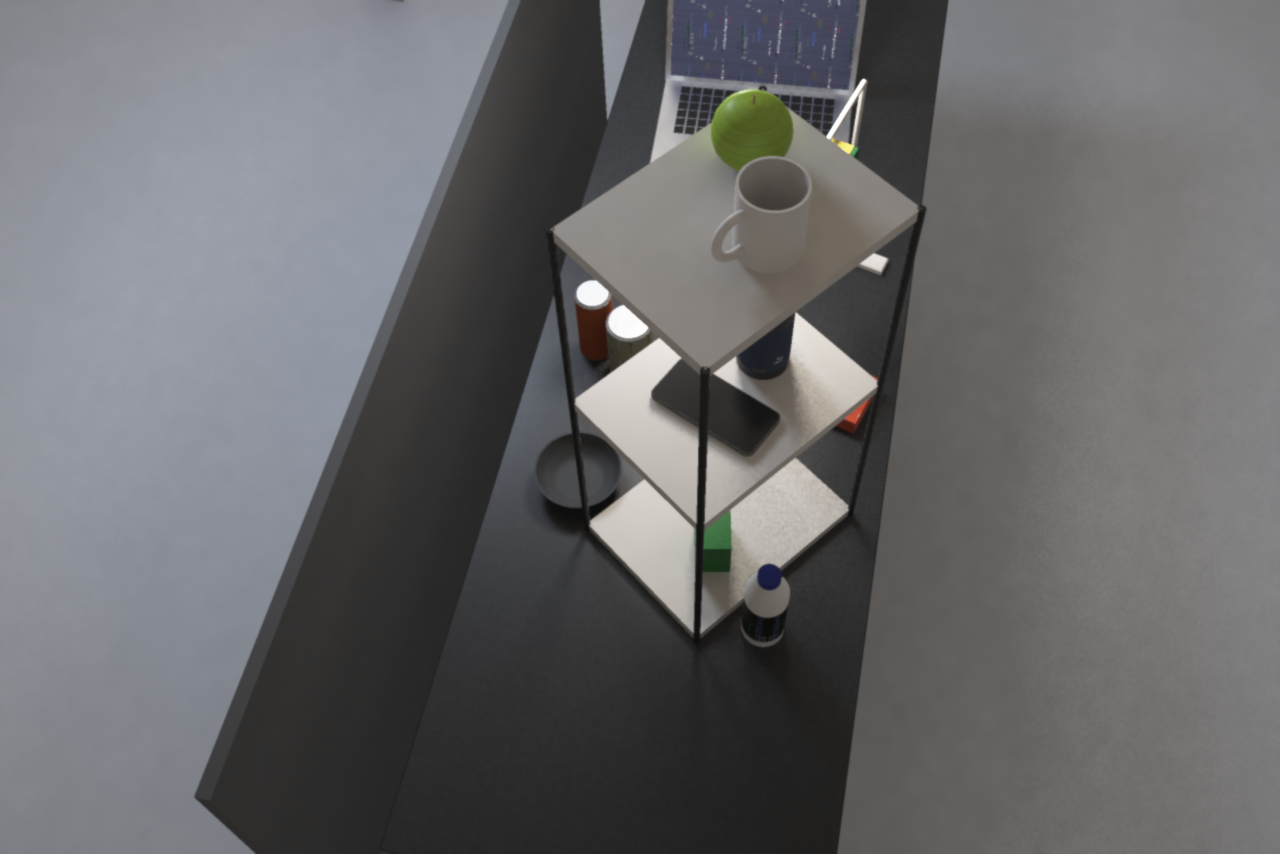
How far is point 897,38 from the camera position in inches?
90.82

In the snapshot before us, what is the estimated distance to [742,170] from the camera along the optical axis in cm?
118.7

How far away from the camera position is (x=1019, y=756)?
2343 millimetres

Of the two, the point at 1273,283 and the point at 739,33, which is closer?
the point at 739,33

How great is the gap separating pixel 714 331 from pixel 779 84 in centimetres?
115.6

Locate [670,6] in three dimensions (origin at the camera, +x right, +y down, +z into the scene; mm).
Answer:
(51, -702, 2163)

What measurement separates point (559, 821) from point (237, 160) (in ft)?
7.045

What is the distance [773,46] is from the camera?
2.181m

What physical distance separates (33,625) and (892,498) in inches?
67.59

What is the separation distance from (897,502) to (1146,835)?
760 millimetres

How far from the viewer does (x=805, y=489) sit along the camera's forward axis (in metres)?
1.806

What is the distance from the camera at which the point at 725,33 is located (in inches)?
85.77

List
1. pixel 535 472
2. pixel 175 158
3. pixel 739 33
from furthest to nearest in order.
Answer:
pixel 175 158
pixel 739 33
pixel 535 472

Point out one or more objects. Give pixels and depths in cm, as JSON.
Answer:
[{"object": "phone", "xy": [727, 408], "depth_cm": 150.6}, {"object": "bowl", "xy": [563, 469], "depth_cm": 184.6}]

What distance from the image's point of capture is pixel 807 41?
2166mm

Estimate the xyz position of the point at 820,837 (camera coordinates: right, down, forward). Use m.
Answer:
(0.218, 0.497, 1.567)

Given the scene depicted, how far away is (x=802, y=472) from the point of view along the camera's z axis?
5.973 ft

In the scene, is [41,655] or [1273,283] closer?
[41,655]
